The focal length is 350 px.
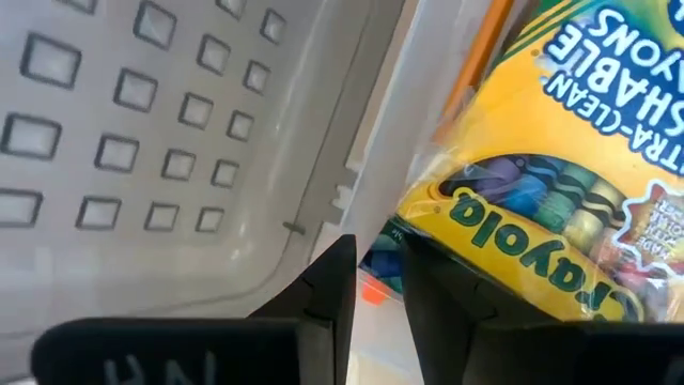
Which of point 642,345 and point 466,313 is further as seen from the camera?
point 466,313

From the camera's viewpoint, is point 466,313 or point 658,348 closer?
point 658,348

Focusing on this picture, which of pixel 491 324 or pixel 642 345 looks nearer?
pixel 642 345

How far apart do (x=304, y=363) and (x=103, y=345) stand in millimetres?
21

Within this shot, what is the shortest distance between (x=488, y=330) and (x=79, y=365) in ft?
0.174

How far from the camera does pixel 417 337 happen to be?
0.087 m

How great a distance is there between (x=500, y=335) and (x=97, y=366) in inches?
1.96

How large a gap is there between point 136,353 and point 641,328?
5.2cm

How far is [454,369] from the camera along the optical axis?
65 mm

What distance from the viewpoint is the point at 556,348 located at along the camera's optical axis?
3.7 centimetres

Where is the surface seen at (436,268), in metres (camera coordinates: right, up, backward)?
(0.021, -0.017, -0.080)

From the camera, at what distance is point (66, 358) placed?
0.036m

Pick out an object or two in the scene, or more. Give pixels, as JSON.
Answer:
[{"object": "thin orange pencil", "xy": [486, 43]}, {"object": "crayon box", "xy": [556, 214]}]

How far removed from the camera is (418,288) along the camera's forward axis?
0.275 feet

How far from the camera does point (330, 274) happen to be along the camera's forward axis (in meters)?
0.077

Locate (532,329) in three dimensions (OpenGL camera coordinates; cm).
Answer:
(2.3, -1.6, -4.1)

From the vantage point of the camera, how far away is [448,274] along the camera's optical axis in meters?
0.076

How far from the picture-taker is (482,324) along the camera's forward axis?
5.6 centimetres
